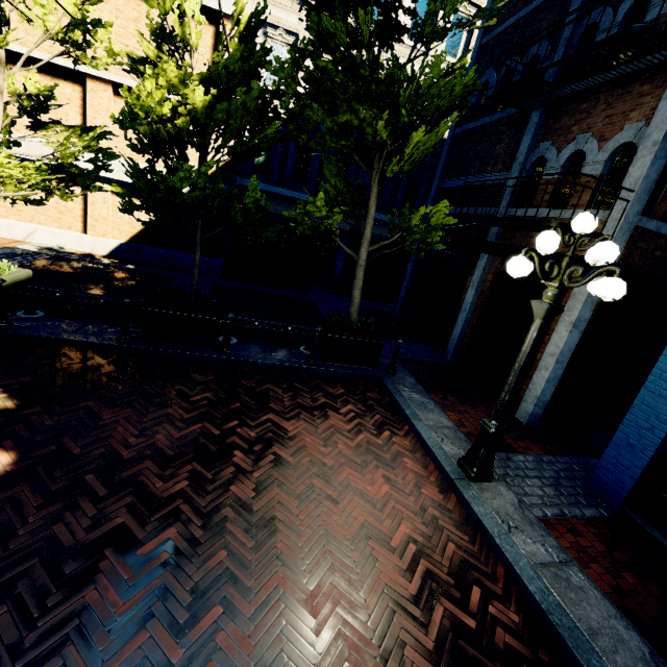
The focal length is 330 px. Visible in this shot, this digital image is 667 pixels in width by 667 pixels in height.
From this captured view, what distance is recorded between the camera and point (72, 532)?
9.88 ft

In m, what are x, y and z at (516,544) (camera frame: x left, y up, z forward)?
(-2.11, -2.43, 3.84)

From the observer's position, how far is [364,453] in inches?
197

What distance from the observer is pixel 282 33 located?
1206 cm

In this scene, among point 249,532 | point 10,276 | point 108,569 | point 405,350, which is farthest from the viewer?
point 405,350

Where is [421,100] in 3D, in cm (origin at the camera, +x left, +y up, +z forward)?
(-149, 395, 565)

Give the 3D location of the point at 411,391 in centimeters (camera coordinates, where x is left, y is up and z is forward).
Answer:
(-165, -123, 709)

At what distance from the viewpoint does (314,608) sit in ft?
9.42

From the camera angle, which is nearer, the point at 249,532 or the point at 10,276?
the point at 249,532

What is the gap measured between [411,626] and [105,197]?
14486 millimetres

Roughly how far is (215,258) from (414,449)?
36.2ft

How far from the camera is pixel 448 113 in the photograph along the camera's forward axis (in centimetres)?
621

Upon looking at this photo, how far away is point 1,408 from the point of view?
4219mm

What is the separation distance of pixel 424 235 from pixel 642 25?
4.01 meters

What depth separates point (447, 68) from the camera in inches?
207

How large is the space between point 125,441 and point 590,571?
5661mm

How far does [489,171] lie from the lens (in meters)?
9.32

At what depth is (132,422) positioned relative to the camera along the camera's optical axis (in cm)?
450

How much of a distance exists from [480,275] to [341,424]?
19.2 ft

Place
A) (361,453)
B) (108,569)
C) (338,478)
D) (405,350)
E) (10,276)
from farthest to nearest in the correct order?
1. (405,350)
2. (10,276)
3. (361,453)
4. (338,478)
5. (108,569)

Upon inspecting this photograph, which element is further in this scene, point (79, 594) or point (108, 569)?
point (108, 569)

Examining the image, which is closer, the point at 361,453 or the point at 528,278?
the point at 361,453

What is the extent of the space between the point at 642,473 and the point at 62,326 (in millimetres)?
9765
